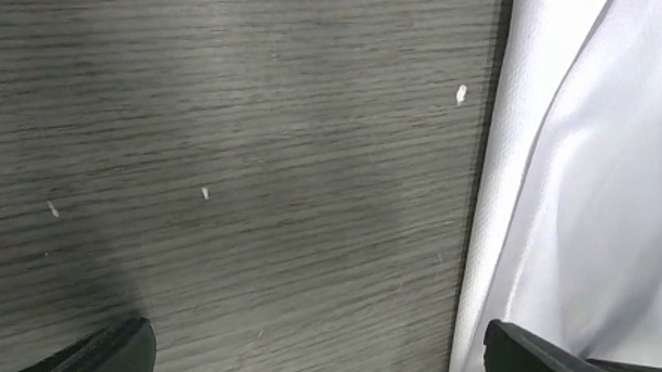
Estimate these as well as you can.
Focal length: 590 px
### if the hand moves 4.2 cm straight ahead, does it still fall short of the white cloth @ (x=658, y=42)
(Y/N)
Y

### Compute the lateral displacement of the white cloth @ (x=658, y=42) from the center of the fingertips. Measure in centimeters. Answer in a sentence.
The off-center distance of the white cloth @ (x=658, y=42) from the gripper centerline is 11.6 cm right.

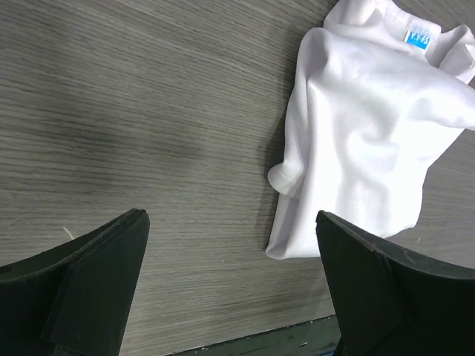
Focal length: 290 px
### if the hand moves 40 cm straight ahead, does it still fall short of the small bright blue label
(Y/N)
N

### Compute the lateral displacement of the small bright blue label from the center of the fingertips. Measure in centimeters. Answer in a sentence.
The off-center distance of the small bright blue label from the gripper centerline is 16.4 cm right.

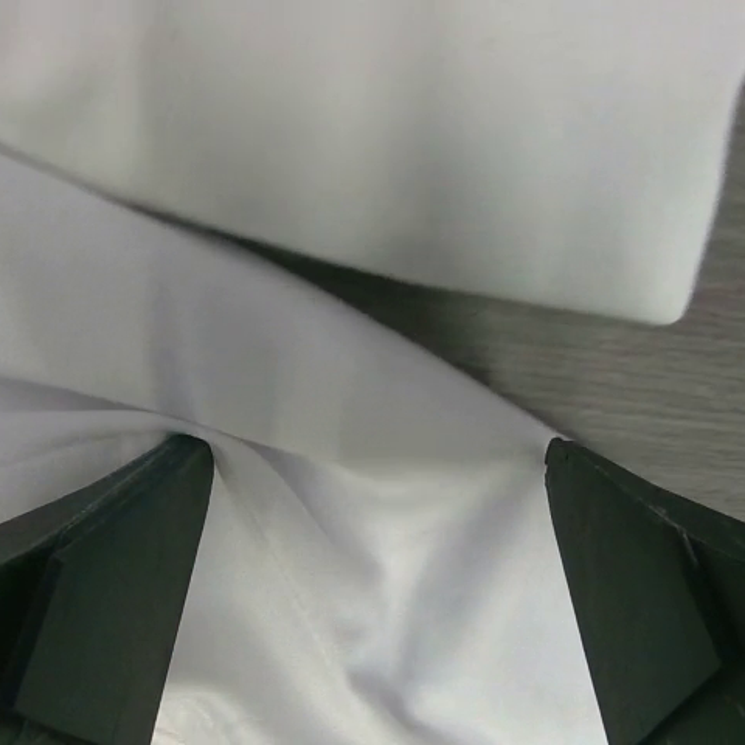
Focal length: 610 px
### if the hand moves 5 cm straight ahead, does it still fall short of the white cloth @ (x=525, y=148)
(Y/N)
N

### Compute the lateral displacement of the white cloth @ (x=525, y=148) from the center of the fingertips. Measure in centimeters. Answer in a sentence.
The off-center distance of the white cloth @ (x=525, y=148) from the gripper centerline is 3.1 cm right.

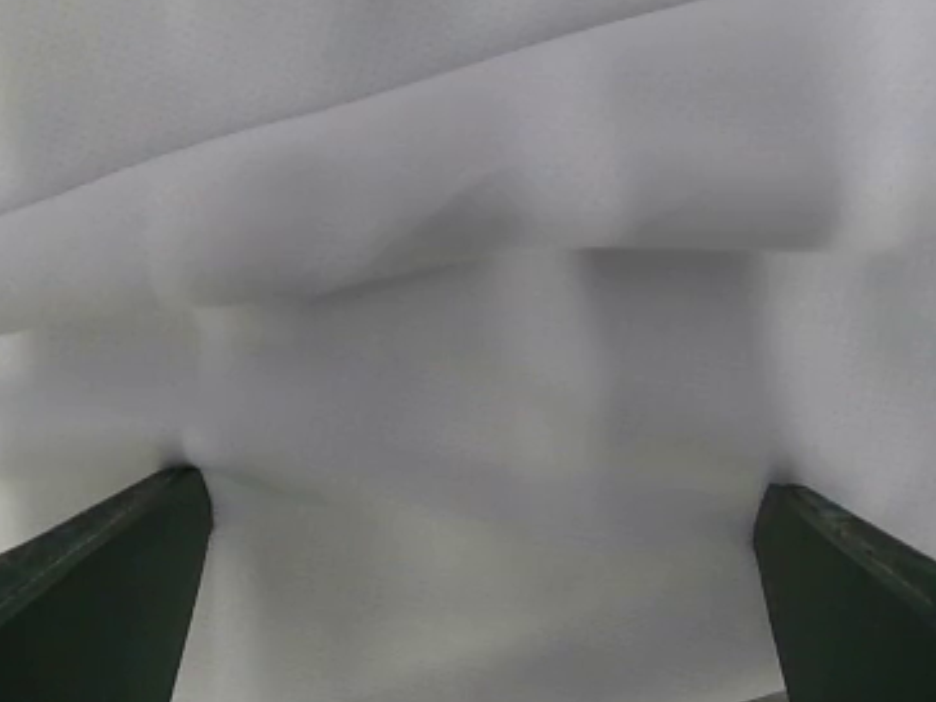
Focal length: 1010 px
### if the hand moves 7 cm straight ahead, does it still fall short of the white cloth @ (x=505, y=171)
(Y/N)
N

### Compute the lateral displacement of the white cloth from the center of the fingertips. Measure in centimeters. Answer in a sentence.
The off-center distance of the white cloth from the gripper centerline is 0.4 cm right.

